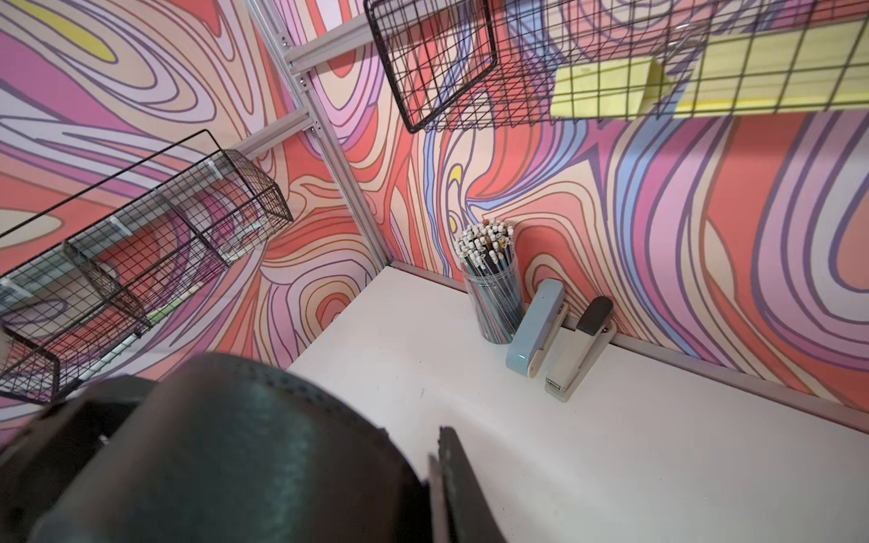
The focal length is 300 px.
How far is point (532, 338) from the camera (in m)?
0.457
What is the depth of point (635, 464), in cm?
35.3
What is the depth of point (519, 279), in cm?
47.2
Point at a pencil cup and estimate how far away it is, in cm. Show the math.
Location: (493, 291)
Edges: (474, 308), (521, 298)
Span in the image = √((521 - 474)² + (308 - 298)²) = 48 px
True span ≈ 7.6 cm
Depth = focal length · true span / span in the image = 300 · 7.6 / 48 = 47.5 cm
